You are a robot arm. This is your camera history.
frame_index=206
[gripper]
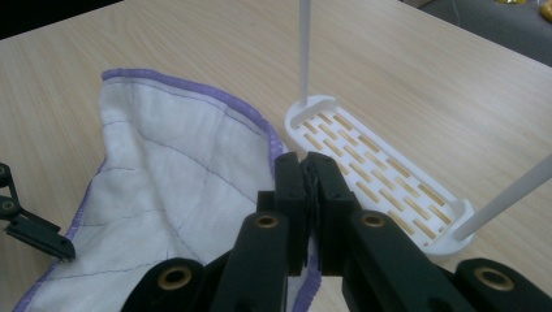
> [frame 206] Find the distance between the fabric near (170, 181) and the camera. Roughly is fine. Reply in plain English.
Roughly 23 cm.
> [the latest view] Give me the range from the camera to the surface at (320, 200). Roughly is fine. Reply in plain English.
Roughly 8 cm.
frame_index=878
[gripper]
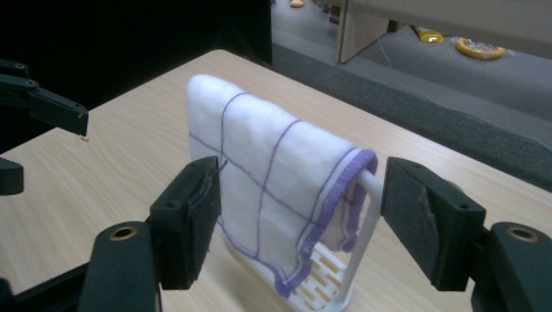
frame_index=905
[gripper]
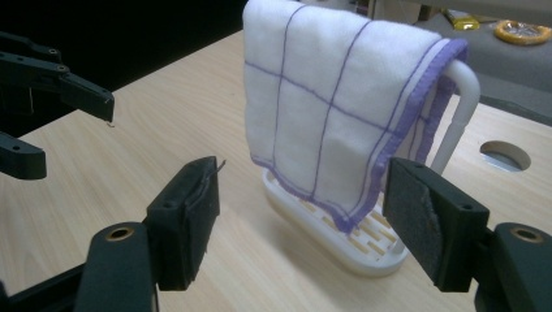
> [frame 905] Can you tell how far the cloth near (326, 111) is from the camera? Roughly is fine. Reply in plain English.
Maybe 17 cm.
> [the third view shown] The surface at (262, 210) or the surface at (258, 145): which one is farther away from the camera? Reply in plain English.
The more distant is the surface at (262, 210).
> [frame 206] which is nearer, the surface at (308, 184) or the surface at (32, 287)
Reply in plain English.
Going with the surface at (308, 184).
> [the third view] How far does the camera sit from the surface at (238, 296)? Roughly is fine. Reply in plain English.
Around 25 cm.
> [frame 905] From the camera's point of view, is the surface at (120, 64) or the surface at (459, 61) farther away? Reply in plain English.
The surface at (120, 64).
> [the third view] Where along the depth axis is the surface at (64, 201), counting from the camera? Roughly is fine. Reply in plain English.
It's roughly 35 cm from the lens.
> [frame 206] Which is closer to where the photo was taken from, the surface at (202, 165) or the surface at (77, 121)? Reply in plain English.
The surface at (202, 165), by the look of it.
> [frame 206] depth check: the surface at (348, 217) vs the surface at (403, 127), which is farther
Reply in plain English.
The surface at (403, 127) is further away.
